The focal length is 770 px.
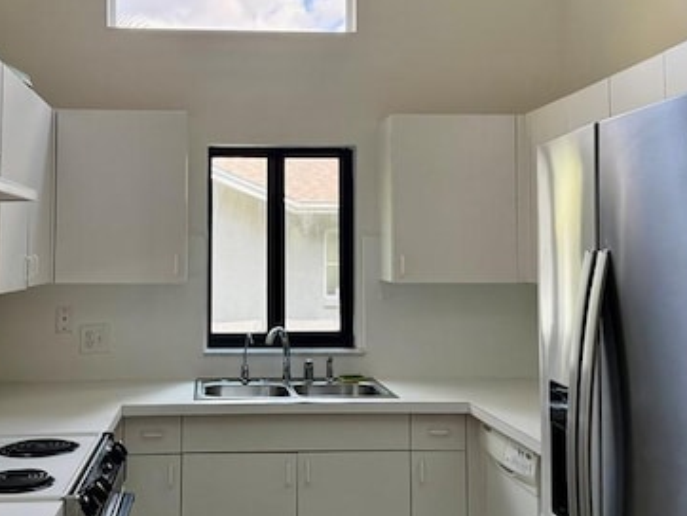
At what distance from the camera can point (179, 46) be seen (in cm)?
357

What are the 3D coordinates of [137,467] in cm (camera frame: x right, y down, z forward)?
(-80, 81, 293)

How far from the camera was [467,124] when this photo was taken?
11.3 feet

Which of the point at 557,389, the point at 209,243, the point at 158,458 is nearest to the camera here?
the point at 557,389

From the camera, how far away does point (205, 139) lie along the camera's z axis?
3606mm

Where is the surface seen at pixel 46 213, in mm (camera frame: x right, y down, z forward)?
(-1253, -187, 3121)

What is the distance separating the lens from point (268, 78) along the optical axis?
3.65m

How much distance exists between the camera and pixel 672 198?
5.04 feet

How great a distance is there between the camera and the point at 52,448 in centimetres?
223

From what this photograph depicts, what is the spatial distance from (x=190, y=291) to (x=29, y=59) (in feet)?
4.37

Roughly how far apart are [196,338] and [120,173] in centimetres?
87

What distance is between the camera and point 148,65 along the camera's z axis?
3555 millimetres

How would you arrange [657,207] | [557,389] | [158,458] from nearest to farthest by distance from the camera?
[657,207]
[557,389]
[158,458]

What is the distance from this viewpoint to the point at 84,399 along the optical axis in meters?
3.02

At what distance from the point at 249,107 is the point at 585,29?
1620mm

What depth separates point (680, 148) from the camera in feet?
4.96

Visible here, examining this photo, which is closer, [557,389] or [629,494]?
[629,494]

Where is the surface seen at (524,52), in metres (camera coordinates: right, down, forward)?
(0.89, -1.02, 3.87)

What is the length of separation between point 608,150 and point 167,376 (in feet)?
7.92

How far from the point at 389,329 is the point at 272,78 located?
52.5 inches

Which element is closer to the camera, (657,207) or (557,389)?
(657,207)

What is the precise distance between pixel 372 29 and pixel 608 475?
2587mm

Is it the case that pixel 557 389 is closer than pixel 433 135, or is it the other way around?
pixel 557 389
